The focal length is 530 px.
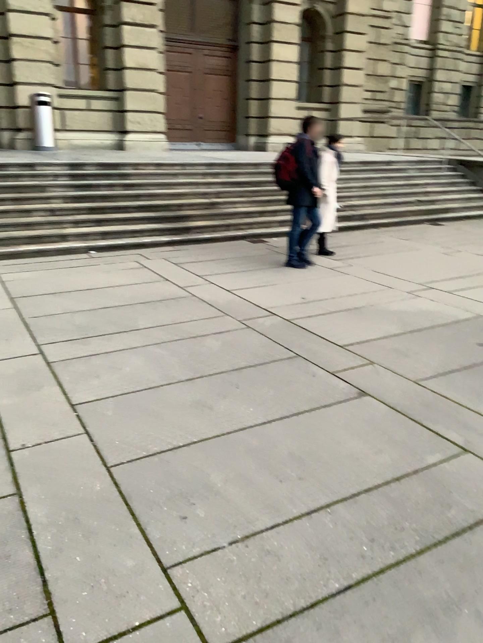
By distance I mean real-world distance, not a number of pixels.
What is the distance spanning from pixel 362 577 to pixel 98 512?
109 cm

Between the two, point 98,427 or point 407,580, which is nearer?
point 407,580

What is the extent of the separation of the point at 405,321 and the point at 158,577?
11.3 ft

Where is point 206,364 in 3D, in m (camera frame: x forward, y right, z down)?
(3.77, -0.24, 0.35)

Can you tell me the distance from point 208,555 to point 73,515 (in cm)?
62

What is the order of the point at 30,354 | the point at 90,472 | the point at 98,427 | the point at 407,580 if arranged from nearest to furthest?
the point at 407,580 → the point at 90,472 → the point at 98,427 → the point at 30,354

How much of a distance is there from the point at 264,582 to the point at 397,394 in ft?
5.83

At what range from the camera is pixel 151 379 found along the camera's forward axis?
3.52 meters

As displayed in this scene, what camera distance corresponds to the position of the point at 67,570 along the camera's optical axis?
6.35 feet

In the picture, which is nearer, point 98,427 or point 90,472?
point 90,472

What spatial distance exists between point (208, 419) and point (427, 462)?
1181mm

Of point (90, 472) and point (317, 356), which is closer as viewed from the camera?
point (90, 472)

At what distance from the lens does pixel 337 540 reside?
212cm

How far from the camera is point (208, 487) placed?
243 centimetres

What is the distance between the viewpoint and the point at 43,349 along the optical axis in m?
4.02

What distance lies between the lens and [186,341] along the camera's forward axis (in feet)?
13.7

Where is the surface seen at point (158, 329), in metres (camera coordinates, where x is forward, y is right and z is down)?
(4.45, -0.68, 0.12)

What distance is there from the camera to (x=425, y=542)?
2111 mm

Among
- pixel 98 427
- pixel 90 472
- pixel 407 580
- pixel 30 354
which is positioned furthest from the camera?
pixel 30 354

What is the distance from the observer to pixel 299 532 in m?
2.16

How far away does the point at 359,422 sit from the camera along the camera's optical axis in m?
3.02

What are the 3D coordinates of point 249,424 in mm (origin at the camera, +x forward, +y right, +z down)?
(2988, 48, 617)

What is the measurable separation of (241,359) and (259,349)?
0.24 m
